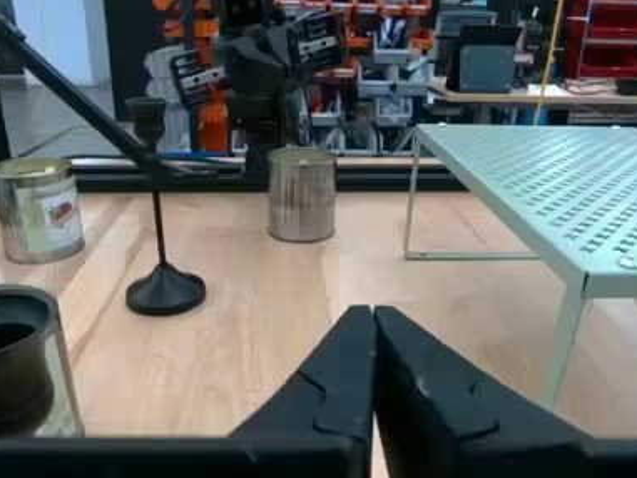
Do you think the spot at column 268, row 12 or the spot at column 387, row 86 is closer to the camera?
In the comparison between the spot at column 268, row 12 and the spot at column 387, row 86, the closer to the camera is the spot at column 268, row 12.
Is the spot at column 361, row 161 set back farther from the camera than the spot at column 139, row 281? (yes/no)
Yes
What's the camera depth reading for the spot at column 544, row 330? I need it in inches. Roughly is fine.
The range from the camera to the spot at column 544, row 330 is 17 in.
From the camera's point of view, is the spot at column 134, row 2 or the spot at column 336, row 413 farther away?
Between the spot at column 336, row 413 and the spot at column 134, row 2, the more distant from the lens is the spot at column 134, row 2.
